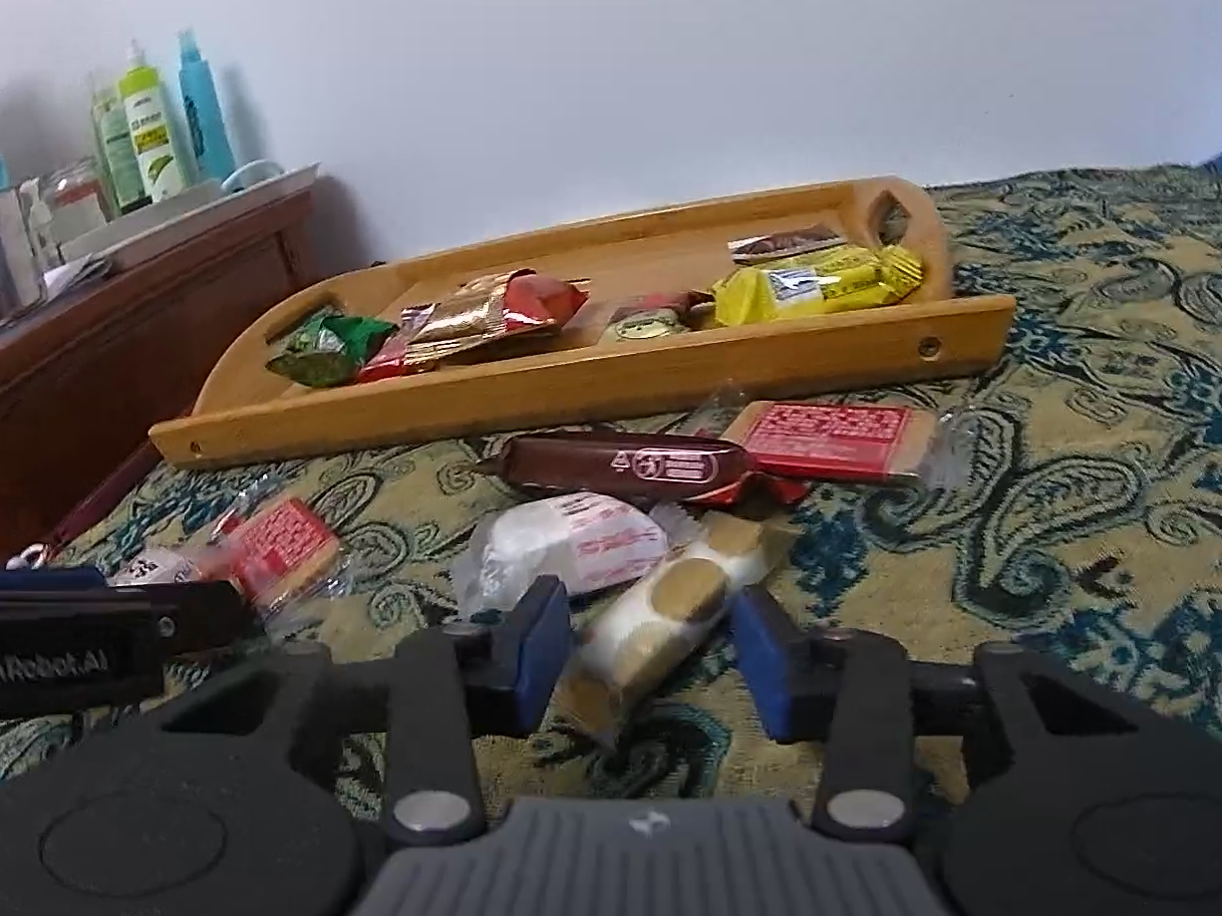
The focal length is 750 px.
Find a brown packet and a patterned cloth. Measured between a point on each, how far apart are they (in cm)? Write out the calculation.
Brown packet: pixel (669, 612), depth ≈ 16.0 cm
Patterned cloth: pixel (1206, 504), depth ≈ 16.1 cm
Offset across the image ≈ 14.9 cm
Depth offset = 16.1 - 16.0 = 0.1 cm
Distance = sqrt(offset across the image^2 + depth offset^2) = sqrt(14.9^2 + 0.1^2) = 14.9 cm
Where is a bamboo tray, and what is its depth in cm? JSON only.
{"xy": [248, 415], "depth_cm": 29.2}
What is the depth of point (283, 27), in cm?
64.4
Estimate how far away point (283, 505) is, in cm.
25.3
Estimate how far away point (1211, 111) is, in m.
0.543
